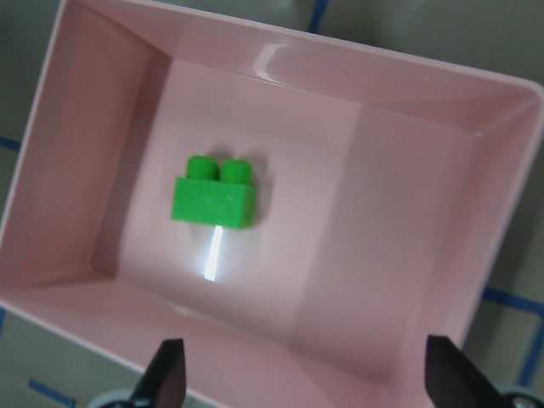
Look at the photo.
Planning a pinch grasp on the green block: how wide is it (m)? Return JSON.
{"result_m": 0.067}

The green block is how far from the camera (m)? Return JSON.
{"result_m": 0.324}

